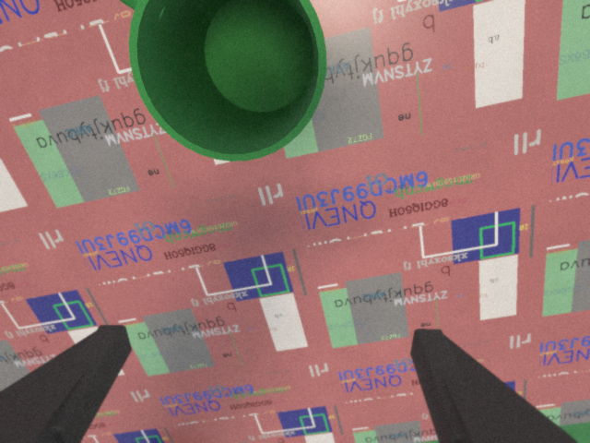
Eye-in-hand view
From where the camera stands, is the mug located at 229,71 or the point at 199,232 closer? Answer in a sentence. The mug located at 229,71 is in front.
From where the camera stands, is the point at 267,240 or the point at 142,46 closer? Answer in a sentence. The point at 142,46 is in front.
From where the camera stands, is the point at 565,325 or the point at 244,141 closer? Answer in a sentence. The point at 244,141 is in front.
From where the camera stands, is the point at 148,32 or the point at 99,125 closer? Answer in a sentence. The point at 148,32 is in front.
